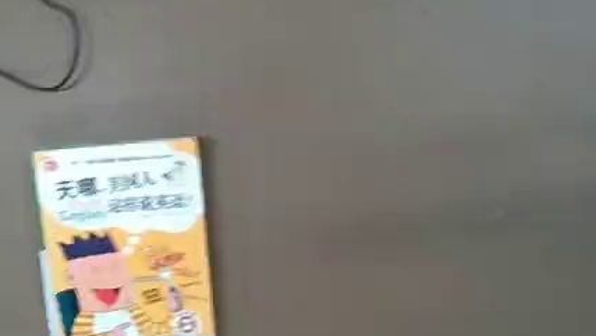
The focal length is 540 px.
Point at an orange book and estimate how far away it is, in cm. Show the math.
Pixel: (124, 255)
Opposite edges: (41, 259), (206, 245)
Size in pixels = sqrt((206 - 41)^2 + (259 - 245)^2) = 166 px
Real size ≈ 18.4 cm
Distance = focal length * real size / size in pixels = 540 * 18.4 / 166 = 59.9 cm
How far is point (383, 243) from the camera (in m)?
0.589
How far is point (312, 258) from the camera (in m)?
0.598
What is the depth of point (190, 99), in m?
0.582
